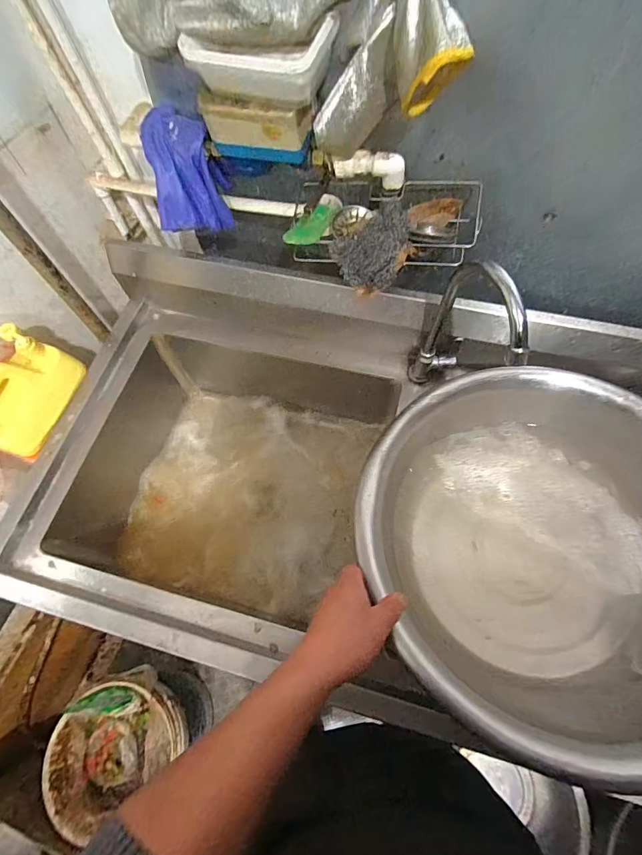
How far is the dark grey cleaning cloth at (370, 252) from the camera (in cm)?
53.2
